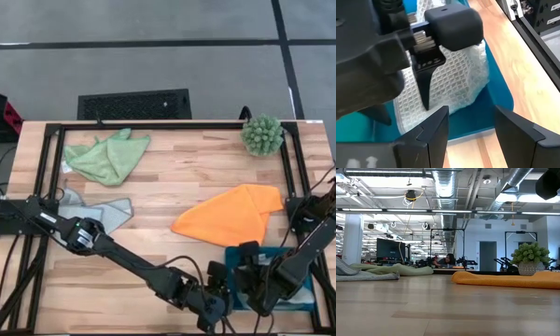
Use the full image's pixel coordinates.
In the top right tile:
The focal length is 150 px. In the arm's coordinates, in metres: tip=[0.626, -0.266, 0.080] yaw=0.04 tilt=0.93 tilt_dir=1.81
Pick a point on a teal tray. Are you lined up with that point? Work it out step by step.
Teal tray: at (500, 95)
Spot straight below the gripper: (482, 134)
Offset right in the picture: about 0.027 m
Offset up in the picture: about 0.038 m
Picture right, in the arm's axes = (cos(yaw), sin(yaw)) = (cos(0.04), sin(0.04)) = (0.999, 0.040)
Picture up, in the arm's axes = (-sin(yaw), cos(yaw)) = (-0.040, 0.999)
Move = offset right * picture right + offset up * picture up = 0.027 * (0.999, 0.040) + 0.038 * (-0.040, 0.999) = (0.025, 0.039) m
New position = tip + move = (0.626, -0.266) + (0.025, 0.039) = (0.651, -0.227) m
Distance to move = sqrt(0.025^2 + 0.039^2) = 0.046 m
Lined up (within 0.02 m)? 0.046 >= 0.02, so no
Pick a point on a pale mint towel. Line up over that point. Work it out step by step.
Pale mint towel: at (462, 76)
Spot straight below the gripper: (482, 134)
Offset right in the picture: about -0.016 m
Offset up in the picture: about 0.068 m
Picture right, in the arm's axes = (cos(yaw), sin(yaw)) = (cos(0.04), sin(0.04)) = (0.999, 0.040)
Picture up, in the arm's axes = (-sin(yaw), cos(yaw)) = (-0.040, 0.999)
Move = offset right * picture right + offset up * picture up = -0.016 * (0.999, 0.040) + 0.068 * (-0.040, 0.999) = (-0.019, 0.067) m
New position = tip + move = (0.626, -0.266) + (-0.019, 0.067) = (0.607, -0.199) m
Distance to move = sqrt((-0.019)^2 + 0.067^2) = 0.070 m
Already lined up (within 0.02 m)? 0.070 >= 0.02, so no
